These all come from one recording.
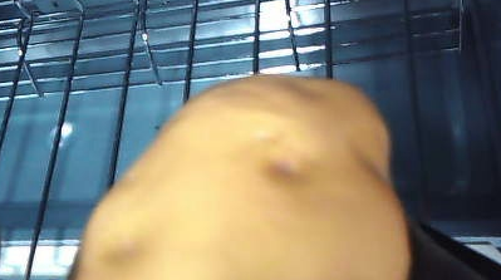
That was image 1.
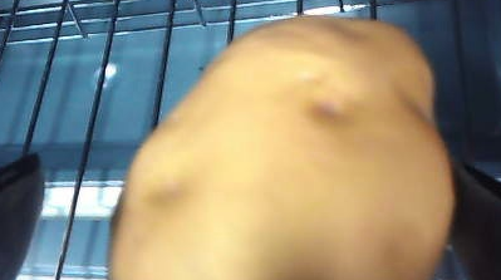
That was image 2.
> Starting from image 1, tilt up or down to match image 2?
Down.
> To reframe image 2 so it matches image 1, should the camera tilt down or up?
Up.
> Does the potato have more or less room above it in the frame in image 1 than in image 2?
More.
